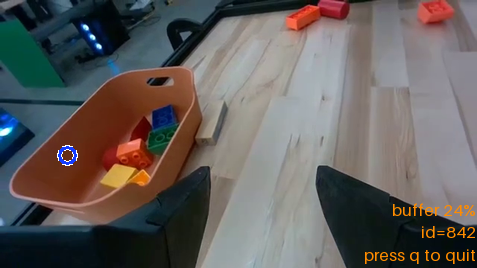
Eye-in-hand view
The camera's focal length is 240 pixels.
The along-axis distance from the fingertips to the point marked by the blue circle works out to one hundred sixty-six millimetres.
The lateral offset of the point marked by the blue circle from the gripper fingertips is two hundred twenty millimetres left.
